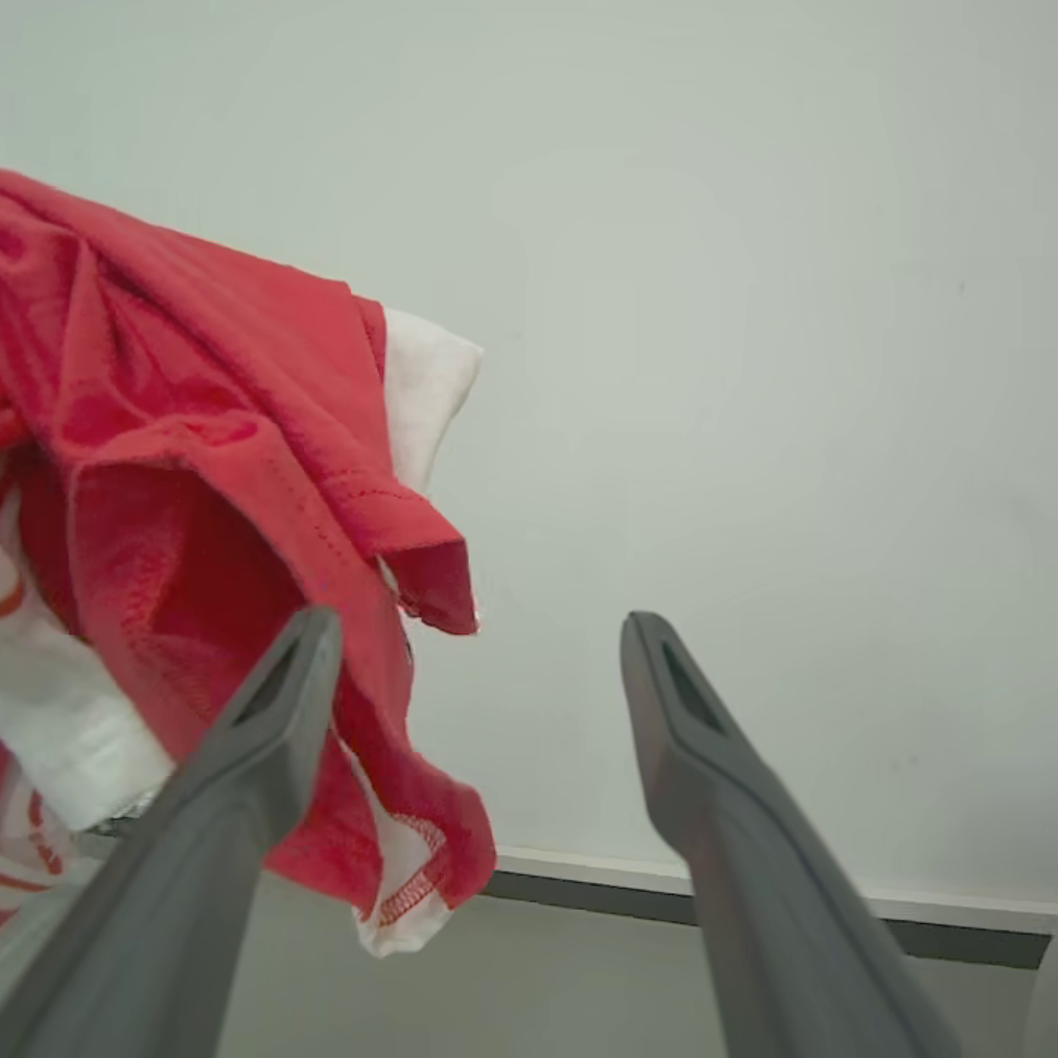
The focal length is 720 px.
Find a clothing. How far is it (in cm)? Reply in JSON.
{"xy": [25, 413], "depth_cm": 12.7}
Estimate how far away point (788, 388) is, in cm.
54.5
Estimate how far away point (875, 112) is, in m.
0.47
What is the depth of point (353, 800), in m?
0.17
